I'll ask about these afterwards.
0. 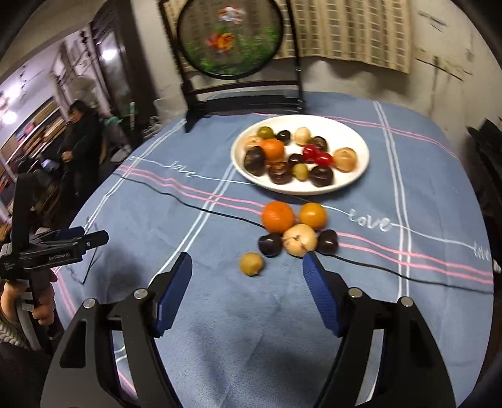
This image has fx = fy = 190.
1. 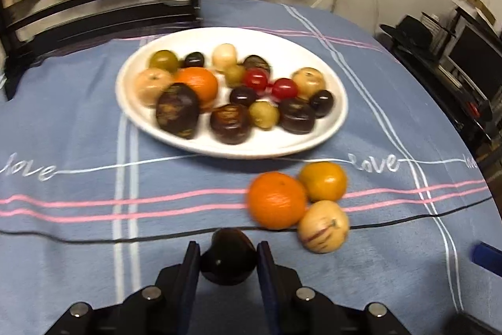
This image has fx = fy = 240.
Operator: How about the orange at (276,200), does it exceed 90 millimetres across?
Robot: No
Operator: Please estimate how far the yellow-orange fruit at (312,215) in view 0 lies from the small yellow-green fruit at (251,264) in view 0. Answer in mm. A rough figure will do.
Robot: Looks like 97 millimetres.
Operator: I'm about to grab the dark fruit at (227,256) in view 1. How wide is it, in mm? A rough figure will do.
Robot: Probably around 25 millimetres.
